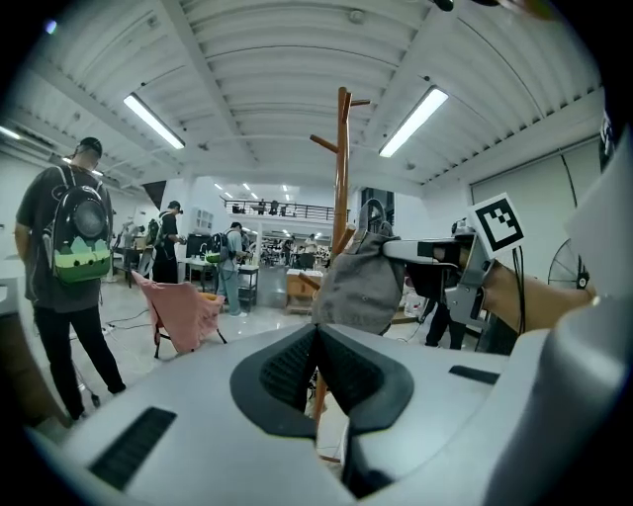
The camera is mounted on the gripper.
Operator: Find the depth of point <262, 149>.
Robot: Roughly 2.55 m
Operator: Point to a stand.
Robot: <342, 163>
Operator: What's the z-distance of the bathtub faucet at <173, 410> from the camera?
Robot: I can't spot any bathtub faucet.
Operator: When you look at this photo, can you tell me which of the two, point <220, 165> or point <186, 291>, is positioned farther away from the camera that took it?
Robot: Point <220, 165>
